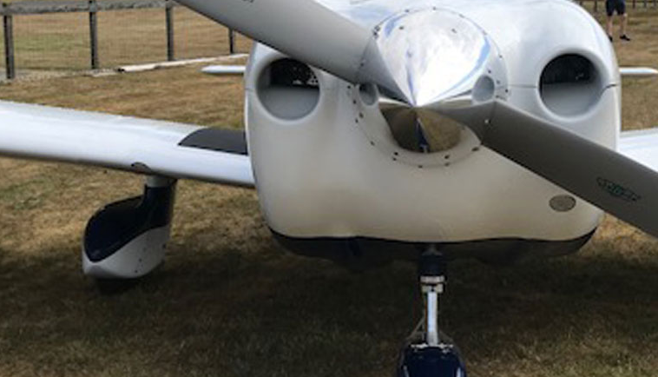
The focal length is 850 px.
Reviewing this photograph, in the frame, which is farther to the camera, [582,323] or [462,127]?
[582,323]

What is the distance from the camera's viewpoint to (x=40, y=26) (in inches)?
941

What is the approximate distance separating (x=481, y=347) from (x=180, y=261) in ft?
7.73

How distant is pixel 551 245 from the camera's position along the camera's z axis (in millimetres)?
3196

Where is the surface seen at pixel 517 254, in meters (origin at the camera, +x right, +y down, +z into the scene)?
(0.73, 0.25, 3.23)

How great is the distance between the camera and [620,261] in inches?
212

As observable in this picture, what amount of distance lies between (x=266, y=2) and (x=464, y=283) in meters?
2.78

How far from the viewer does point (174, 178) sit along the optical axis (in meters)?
4.89

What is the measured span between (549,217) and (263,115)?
1077mm

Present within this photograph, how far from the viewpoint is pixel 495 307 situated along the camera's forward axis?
4623 millimetres

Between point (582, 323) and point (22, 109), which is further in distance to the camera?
point (22, 109)

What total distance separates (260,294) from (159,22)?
24994 mm

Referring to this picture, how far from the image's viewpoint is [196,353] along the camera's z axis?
4255 mm

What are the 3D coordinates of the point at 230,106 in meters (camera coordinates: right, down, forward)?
(-1.30, -1.10, 11.69)

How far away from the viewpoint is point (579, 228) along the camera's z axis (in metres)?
3.12

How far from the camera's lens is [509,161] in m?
2.76

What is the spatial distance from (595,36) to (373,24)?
80 cm

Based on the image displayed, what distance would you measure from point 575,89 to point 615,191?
1.26ft

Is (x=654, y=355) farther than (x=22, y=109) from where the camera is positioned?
No

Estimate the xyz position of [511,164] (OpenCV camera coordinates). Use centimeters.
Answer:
(61, -8, 281)

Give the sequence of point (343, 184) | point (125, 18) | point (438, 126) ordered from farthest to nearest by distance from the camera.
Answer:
point (125, 18), point (343, 184), point (438, 126)

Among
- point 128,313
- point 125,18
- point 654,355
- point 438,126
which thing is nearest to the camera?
point 438,126

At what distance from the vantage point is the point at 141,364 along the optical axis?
4.16 metres
